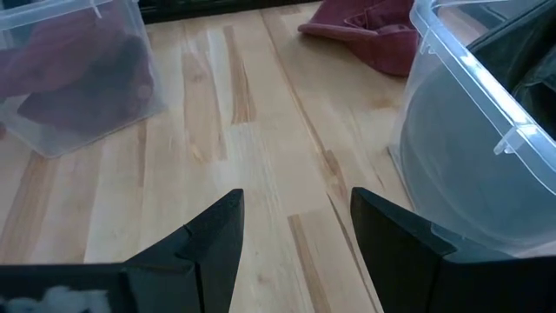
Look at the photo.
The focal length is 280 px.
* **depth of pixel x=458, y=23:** 219 millimeters.
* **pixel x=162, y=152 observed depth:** 311 millimeters.
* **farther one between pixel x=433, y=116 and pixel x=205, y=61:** Pixel x=205, y=61.
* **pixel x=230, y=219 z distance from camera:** 81 millimeters.
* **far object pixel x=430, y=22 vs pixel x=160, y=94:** Pixel x=160, y=94.
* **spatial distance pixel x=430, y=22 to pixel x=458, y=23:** 51 millimeters.
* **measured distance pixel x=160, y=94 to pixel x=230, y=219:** 297 millimeters.
